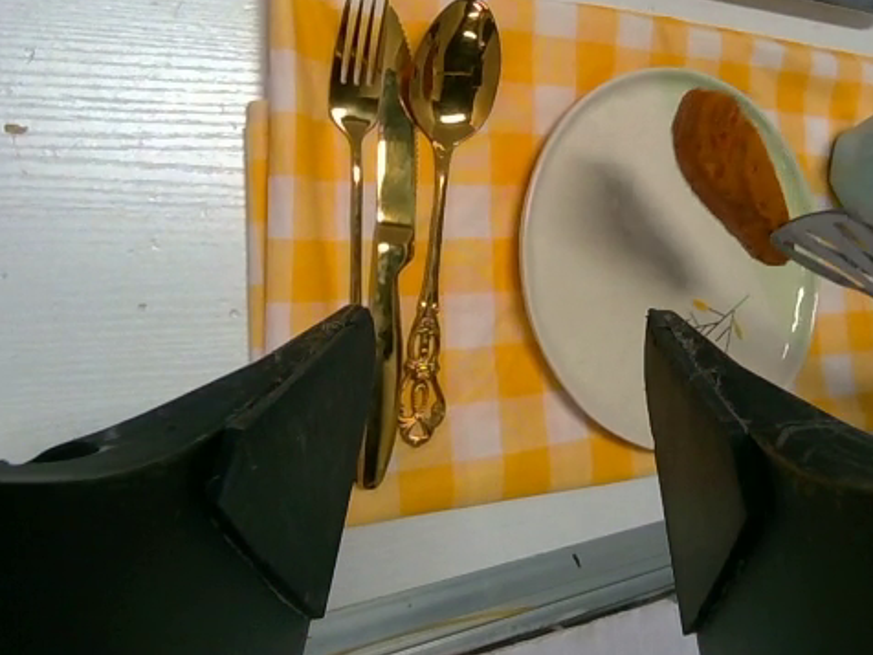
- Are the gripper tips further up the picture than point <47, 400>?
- yes
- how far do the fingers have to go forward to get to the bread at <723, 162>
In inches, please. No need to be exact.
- ~5 inches
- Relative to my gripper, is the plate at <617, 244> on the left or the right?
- right
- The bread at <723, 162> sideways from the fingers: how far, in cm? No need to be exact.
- right: 8 centimetres
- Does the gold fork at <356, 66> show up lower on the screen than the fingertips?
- no
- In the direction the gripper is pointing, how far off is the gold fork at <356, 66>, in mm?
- ~183 millimetres
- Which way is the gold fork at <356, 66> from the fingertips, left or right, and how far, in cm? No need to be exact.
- left: 7 centimetres
